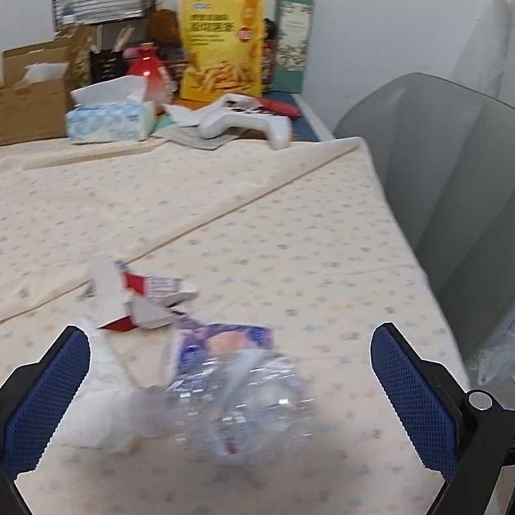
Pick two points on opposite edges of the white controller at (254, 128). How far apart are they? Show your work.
Physical span ≈ 15.5 cm
Opposite edges: (199, 120), (291, 134)
Span in pixels = sqrt((291 - 199)^2 + (134 - 120)^2) = 93 px
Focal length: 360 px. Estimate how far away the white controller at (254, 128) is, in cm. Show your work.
Depth = focal length * physical span / span in pixels = 360 * 15.5 / 93 = 60.0 cm
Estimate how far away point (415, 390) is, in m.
0.075
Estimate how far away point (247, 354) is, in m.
0.197
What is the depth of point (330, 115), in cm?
101.9
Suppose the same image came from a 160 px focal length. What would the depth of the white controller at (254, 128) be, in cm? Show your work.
Depth = focal length * physical span / span in pixels = 160 * 15.5 / 93 = 26.7 cm
